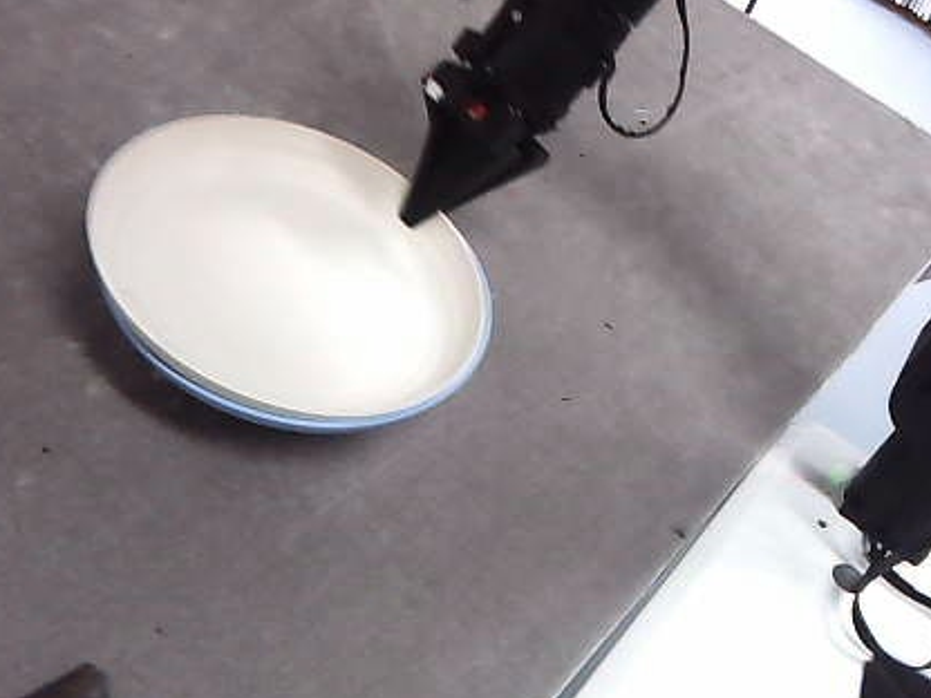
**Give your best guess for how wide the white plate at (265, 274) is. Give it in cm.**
Around 21.2 centimeters

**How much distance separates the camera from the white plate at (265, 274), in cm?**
Around 56.0 centimeters

